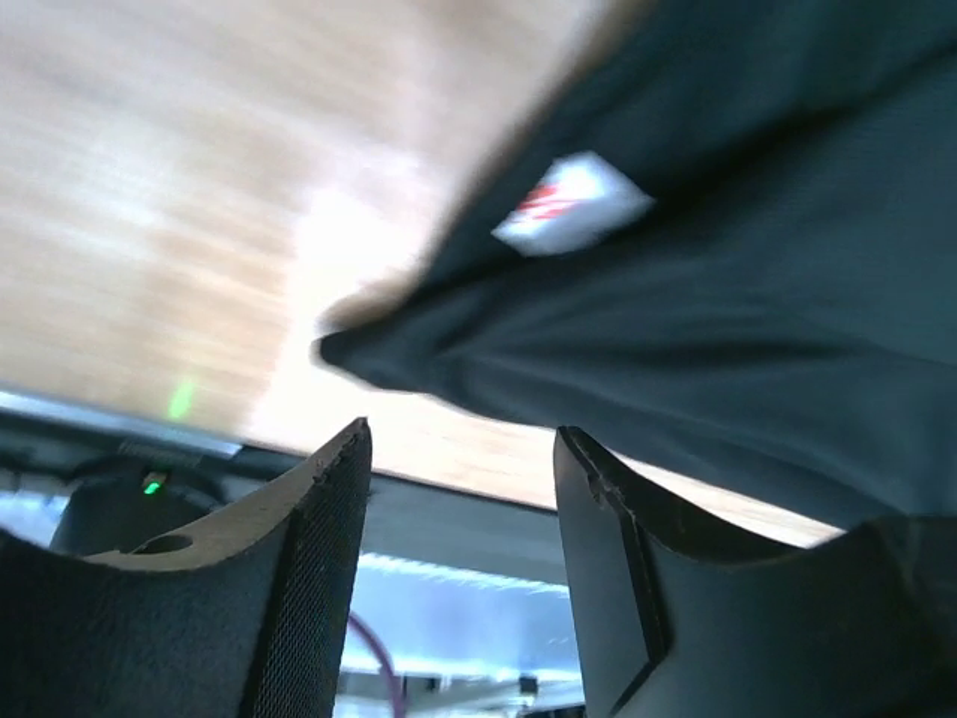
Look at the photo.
To land on the dark cloth @ (752, 340), should the white label move up or down on screen?
Down.
Using the dark cloth @ (752, 340) as the anchor, say whether the white label is right or left of it in the image.
Left.
With a forward move of 70 mm, do the fingertips end up beyond where they'd be level with the dark cloth @ (752, 340)? Answer yes or no.
Yes.
